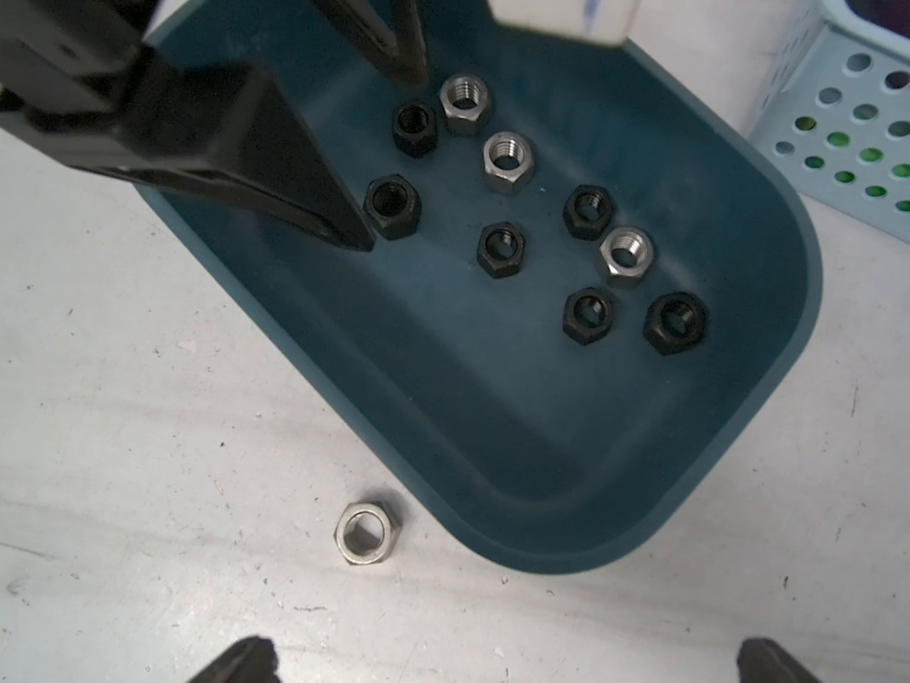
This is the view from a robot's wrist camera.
> gripper pushed 4.5 cm where it points... still short of the lone nut @ (366, 532)? True or false?
true
> What's the approach distance from the fingertips to the storage box @ (580, 438)? Roughly is fine. Reply in plain English.
Counting only the direction the gripper points, the storage box @ (580, 438) is ahead of the jaw tips by 12 cm.
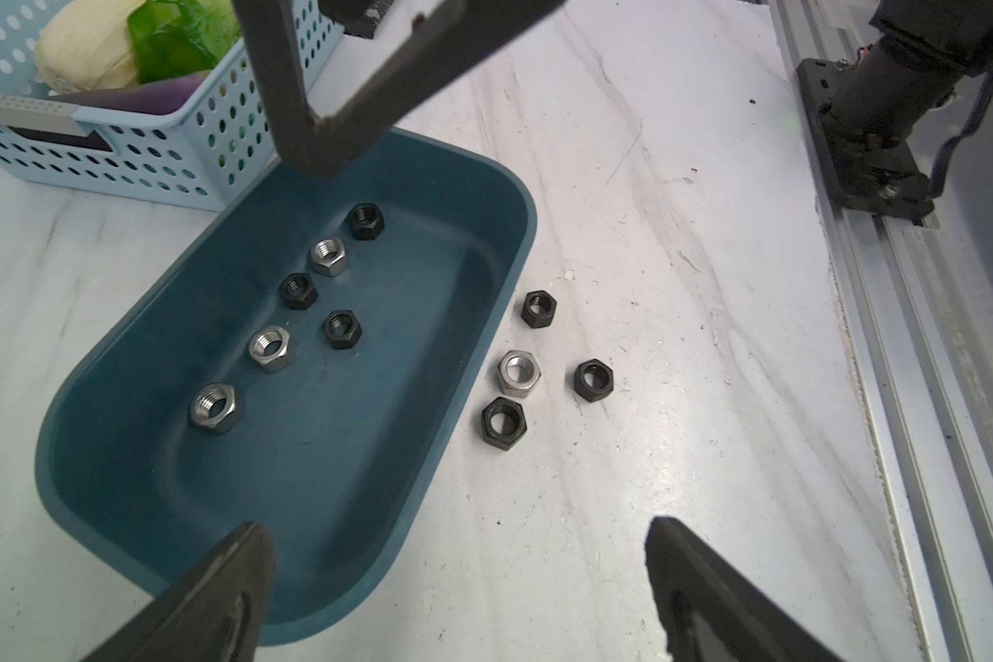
> gripper pushed 10 cm where it points... still short of the light blue perforated basket @ (139, 162)? True or false?
true
